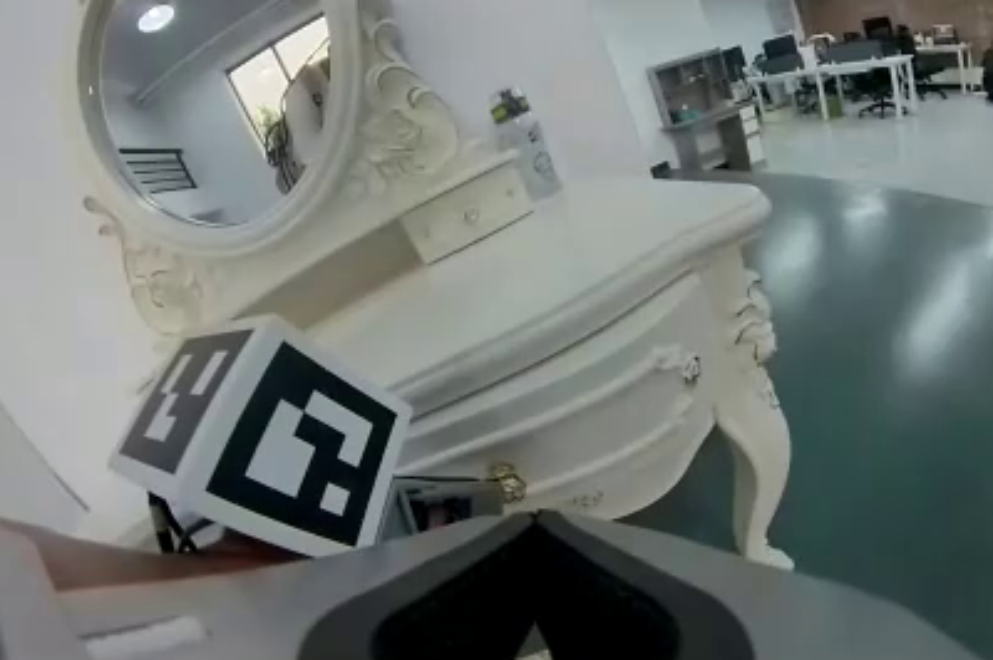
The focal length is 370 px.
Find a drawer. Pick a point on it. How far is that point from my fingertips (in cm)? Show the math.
Where the fingertips would meet: at (525, 507), depth ≈ 10.7 cm
Drawer: at (490, 202), depth ≈ 47.5 cm
Ahead = object depth − fingertip depth = 47.5 − 10.7 = 36.8 cm
Right of the fingertips ≈ -7.0 cm
Down from the fingertips ≈ -22.2 cm
Total distance = √(ahead² + right² + down²) = √(36.8² + (-7.0)² + (-22.2)²) = 43.5 cm
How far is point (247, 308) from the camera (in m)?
0.443
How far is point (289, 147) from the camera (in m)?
0.490
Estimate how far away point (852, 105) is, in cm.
362.5
